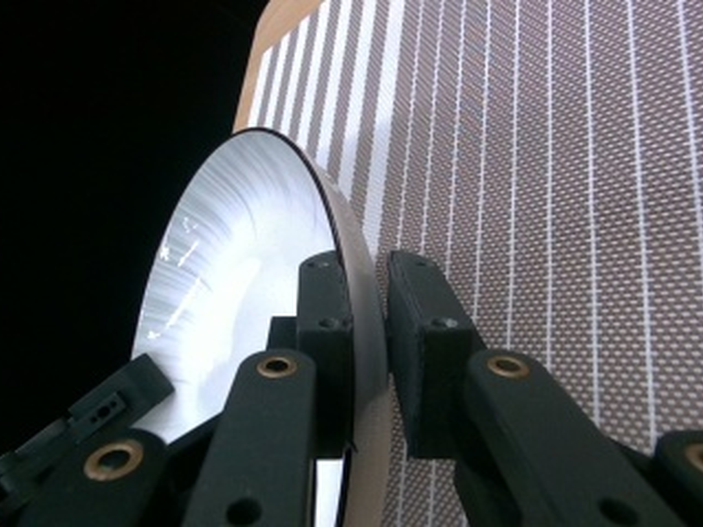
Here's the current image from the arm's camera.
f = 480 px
1. Is it the case that the spot at (565,306) lies farther from the camera than the plate seen at (236,275)? (Y/N)
N
2. What's the depth to the spot at (429,337) in cm? No need to be exact.
8
3. Which is closer to where the photo was taken from, the spot at (183,266) or the spot at (491,369)?
spot at (491,369)
4. Which is further into the scene, the spot at (242,293) or the spot at (449,427)?
spot at (242,293)
5. How far from the spot at (491,369) is the plate seen at (236,275) in cm? No need to be exact.
14
6. i need the depth for the spot at (218,220)
I need it in cm. No need to be exact.
20
